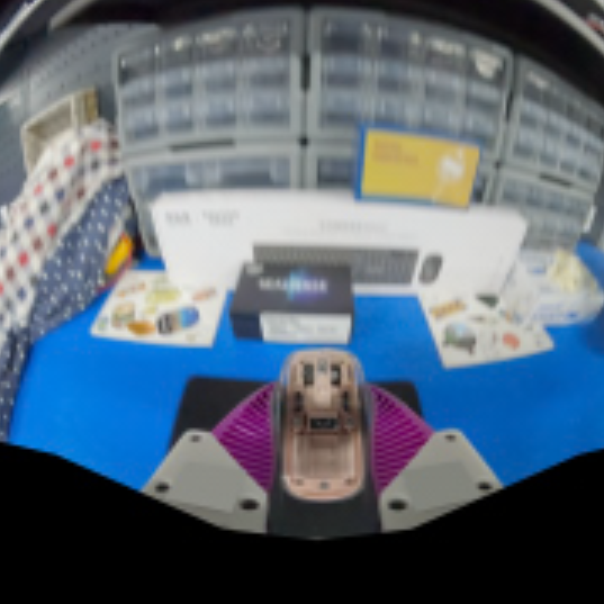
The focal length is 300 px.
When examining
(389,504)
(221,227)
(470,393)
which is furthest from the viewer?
(221,227)

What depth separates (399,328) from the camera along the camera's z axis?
381 mm

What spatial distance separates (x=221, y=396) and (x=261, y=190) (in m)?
0.27

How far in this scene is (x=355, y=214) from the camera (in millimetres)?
347

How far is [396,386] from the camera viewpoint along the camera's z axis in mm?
316

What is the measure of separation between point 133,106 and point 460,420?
0.60 metres

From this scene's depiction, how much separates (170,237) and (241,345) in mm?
181

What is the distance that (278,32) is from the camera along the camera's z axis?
0.791ft

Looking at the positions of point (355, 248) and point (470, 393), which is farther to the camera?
point (355, 248)

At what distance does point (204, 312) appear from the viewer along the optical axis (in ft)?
1.33

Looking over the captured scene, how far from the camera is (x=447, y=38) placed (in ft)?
0.72

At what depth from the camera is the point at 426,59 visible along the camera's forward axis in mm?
249

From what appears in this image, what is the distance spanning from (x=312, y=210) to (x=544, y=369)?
1.305 ft

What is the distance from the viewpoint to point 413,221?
347 mm

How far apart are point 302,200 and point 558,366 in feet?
1.46

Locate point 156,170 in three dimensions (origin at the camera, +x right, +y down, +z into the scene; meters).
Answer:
(-0.225, -0.193, 0.377)

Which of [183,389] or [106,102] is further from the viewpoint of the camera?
[106,102]

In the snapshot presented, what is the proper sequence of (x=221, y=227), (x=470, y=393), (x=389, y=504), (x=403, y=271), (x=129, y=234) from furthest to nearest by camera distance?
(x=129, y=234), (x=403, y=271), (x=221, y=227), (x=470, y=393), (x=389, y=504)

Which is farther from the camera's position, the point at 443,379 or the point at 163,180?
the point at 163,180

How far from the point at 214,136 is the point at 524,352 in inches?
21.17

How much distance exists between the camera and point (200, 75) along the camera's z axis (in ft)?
0.94

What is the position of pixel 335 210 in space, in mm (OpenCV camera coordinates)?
(41, -110, 346)

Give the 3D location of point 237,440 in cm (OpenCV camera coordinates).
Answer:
(-2.5, 5.4, 10.5)
